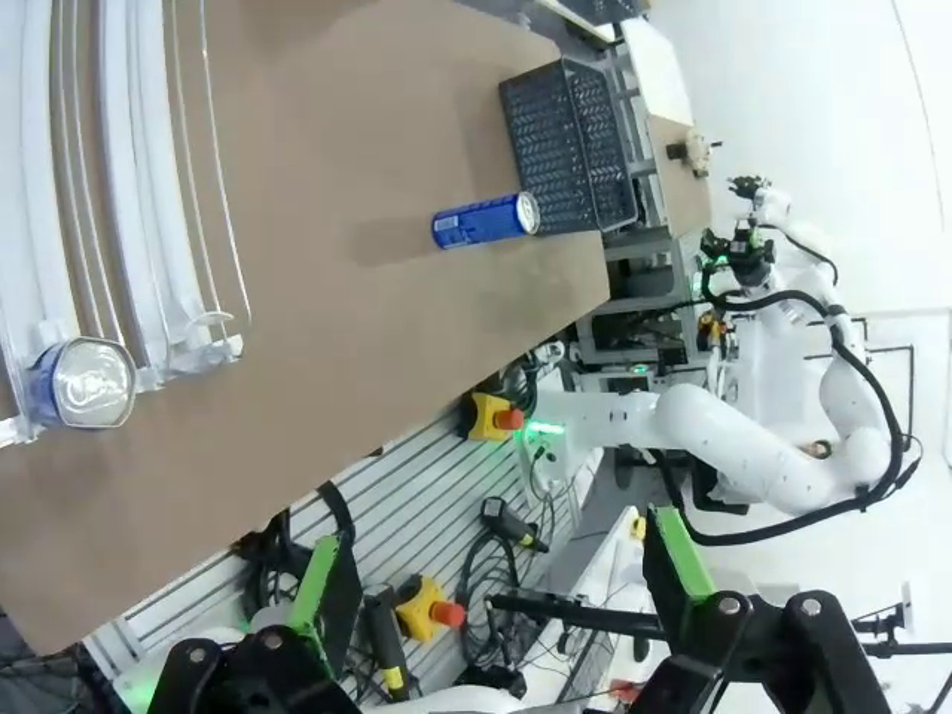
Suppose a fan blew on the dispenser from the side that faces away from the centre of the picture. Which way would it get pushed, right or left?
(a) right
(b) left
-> a
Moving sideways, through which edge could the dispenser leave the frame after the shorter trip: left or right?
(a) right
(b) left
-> b
